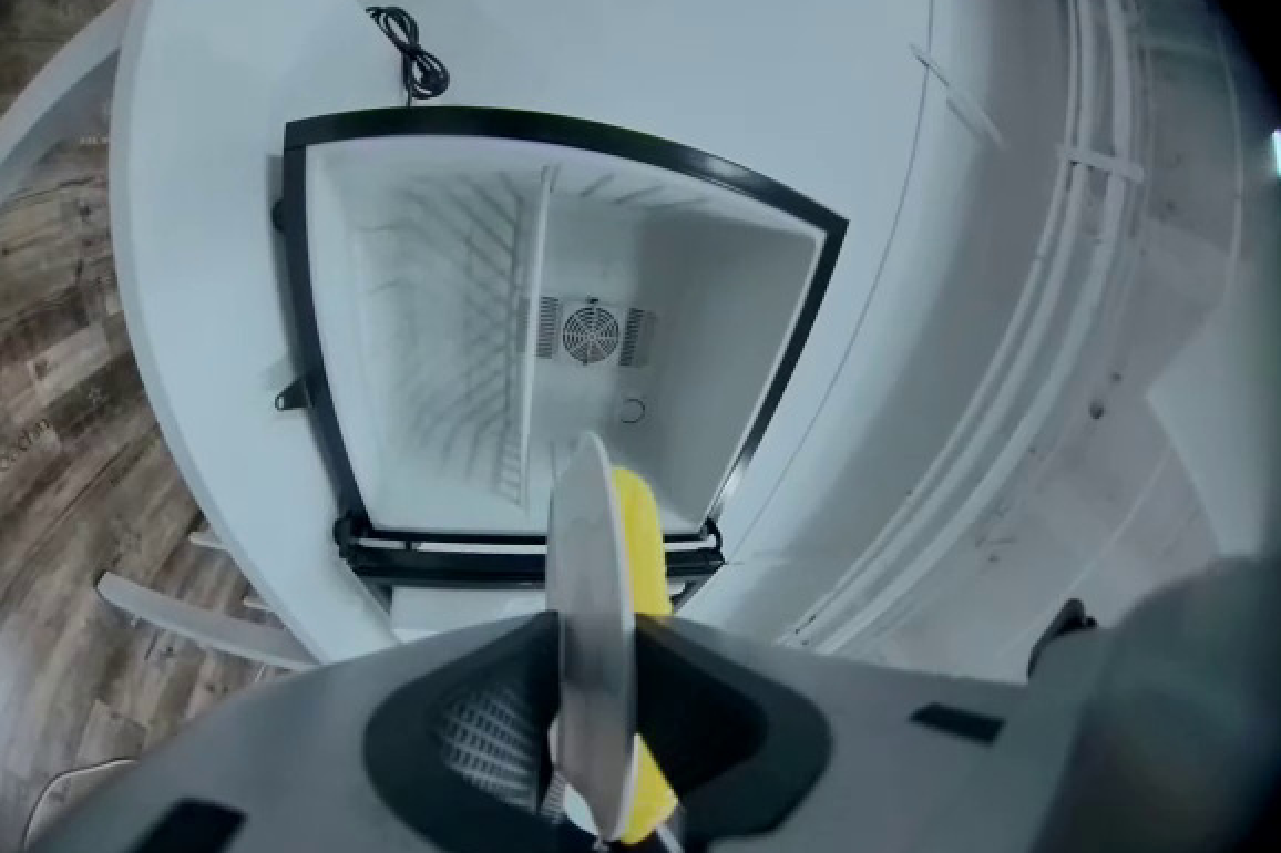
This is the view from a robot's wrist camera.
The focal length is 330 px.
Q1. The round fan grille at x=590, y=331 is how far from the camera in centimeters?
A1. about 45.2 cm

Q2. the round fan grille at x=590, y=331, width
Answer in centimeters.
A2. about 8.1 cm

